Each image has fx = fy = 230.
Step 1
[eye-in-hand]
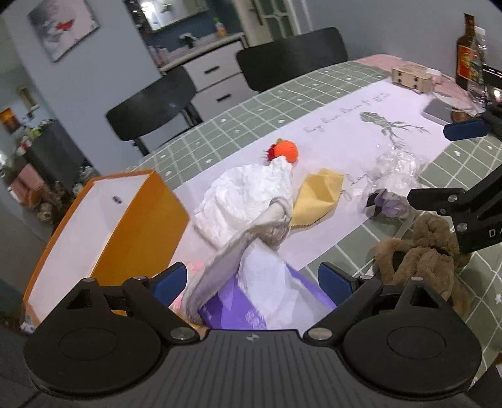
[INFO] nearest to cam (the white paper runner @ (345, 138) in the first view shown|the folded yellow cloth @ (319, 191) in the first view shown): The folded yellow cloth.
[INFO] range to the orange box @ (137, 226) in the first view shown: 0.29m.
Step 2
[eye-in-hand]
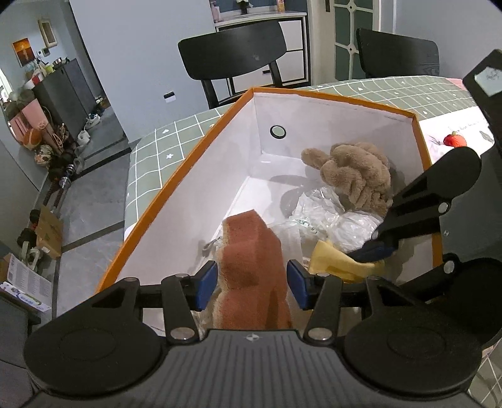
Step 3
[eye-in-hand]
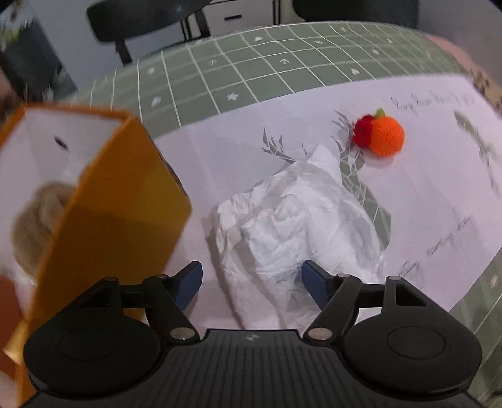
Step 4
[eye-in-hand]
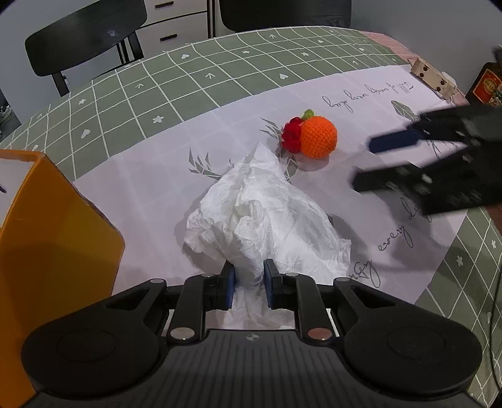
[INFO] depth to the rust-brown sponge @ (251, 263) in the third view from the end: 0.16m.
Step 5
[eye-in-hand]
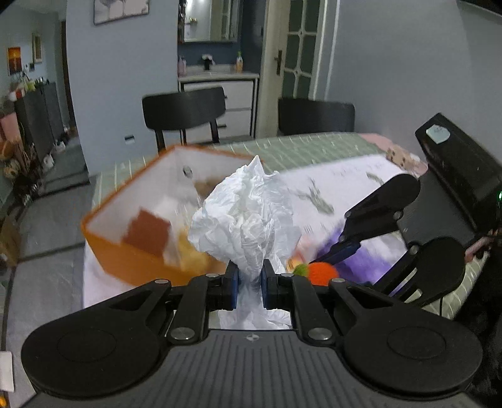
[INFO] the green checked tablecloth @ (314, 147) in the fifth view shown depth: 0.79m.
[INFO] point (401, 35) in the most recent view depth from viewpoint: 0.72m.
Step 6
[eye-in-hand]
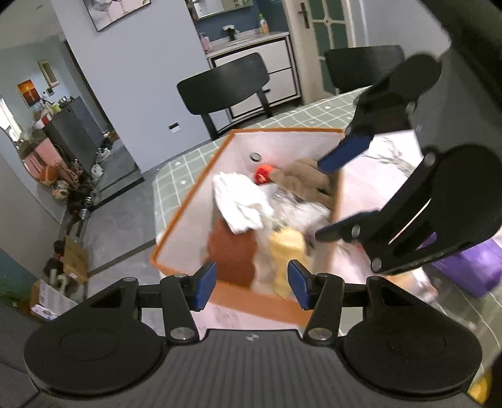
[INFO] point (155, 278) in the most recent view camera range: 1.24m.
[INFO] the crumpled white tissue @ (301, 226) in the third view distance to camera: 0.14m.
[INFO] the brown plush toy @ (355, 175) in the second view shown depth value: 0.19m.
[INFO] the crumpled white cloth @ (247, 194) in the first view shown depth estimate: 0.36m.
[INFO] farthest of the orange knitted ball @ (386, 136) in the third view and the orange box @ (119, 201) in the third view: The orange knitted ball.
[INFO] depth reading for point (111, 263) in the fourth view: 0.14m.
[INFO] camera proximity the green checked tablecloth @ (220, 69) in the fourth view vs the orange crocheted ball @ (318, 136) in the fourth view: The orange crocheted ball.
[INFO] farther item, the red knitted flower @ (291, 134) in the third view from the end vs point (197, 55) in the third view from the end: Point (197, 55) in the third view from the end.
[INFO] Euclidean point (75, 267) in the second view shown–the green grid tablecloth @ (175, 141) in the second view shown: 1.26m.
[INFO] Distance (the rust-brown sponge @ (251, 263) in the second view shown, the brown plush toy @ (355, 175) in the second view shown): 0.12m.
